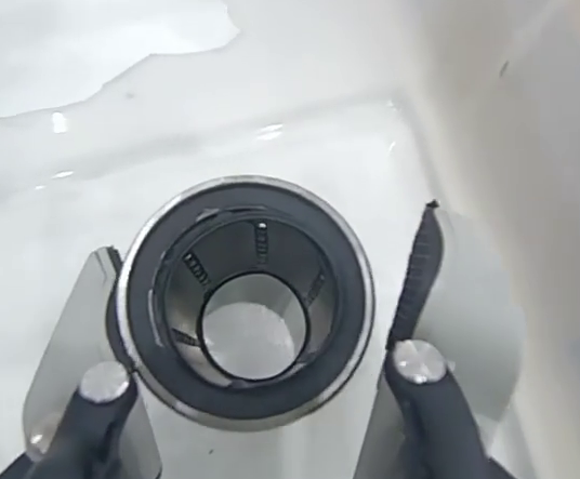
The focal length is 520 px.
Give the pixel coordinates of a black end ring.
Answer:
[245,395]

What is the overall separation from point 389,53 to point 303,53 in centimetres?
3.4

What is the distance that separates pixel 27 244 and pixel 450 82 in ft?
0.503

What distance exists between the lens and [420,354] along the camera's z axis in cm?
9.0

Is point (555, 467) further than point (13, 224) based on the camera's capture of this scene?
No

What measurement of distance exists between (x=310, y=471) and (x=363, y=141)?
0.112 meters

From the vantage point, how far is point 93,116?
18.1cm

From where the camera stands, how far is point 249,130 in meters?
0.185

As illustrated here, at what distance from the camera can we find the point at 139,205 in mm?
179

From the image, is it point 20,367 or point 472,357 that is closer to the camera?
point 472,357

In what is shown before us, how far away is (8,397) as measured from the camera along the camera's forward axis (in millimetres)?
163

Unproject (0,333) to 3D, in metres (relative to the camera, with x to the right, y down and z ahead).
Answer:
(-0.097, 0.031, 0.168)

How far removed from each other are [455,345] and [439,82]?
112 millimetres

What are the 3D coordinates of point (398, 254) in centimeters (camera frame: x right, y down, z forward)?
(3.5, 0.5, 17.5)

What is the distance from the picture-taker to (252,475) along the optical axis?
0.158 meters

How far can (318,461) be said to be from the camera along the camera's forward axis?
0.524 ft

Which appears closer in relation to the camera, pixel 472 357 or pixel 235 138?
pixel 472 357

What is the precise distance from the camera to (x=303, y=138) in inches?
7.29
